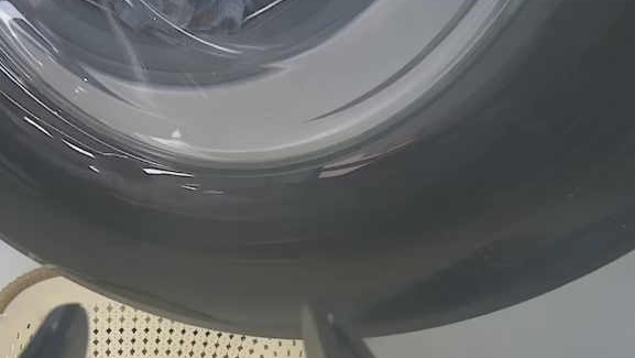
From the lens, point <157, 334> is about 48.4 cm away.
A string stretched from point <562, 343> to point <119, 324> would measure 54.3 cm.
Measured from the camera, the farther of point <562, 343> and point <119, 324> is point <562, 343>.
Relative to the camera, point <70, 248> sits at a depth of 30.5 cm.
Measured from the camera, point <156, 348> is 49.5 cm away.
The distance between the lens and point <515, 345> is 68.1 cm.
